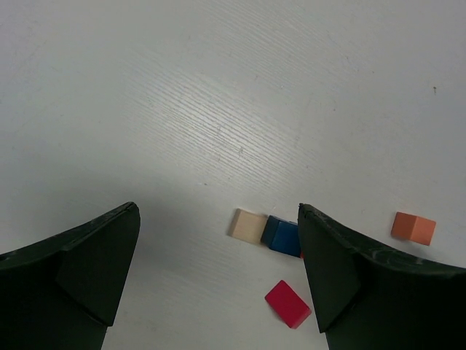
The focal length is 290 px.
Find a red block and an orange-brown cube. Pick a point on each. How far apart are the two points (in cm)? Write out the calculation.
Red block: at (282, 298), depth ~ 31.7 cm
Orange-brown cube: at (416, 229), depth ~ 32.5 cm
Gap in the image plane ~ 17.4 cm
Depth gap = 32.5 - 31.7 = 0.8 cm
Total distance = sqrt(gap in the image plane**2 + depth gap**2) = sqrt(17.4**2 + 0.8**2) = 17.4 cm
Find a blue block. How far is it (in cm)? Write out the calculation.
Location: (280, 237)
Opposite edges: (279, 251), (288, 221)
Apparent size = sqrt((288 - 279)**2 + (251 - 221)**2) = 31 px
Actual size ~ 3.0 cm
Depth = focal length * actual size / apparent size = 290 * 3.0 / 31 = 28.1 cm
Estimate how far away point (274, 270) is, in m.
0.325
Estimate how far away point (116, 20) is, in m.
0.275
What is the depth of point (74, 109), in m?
0.272
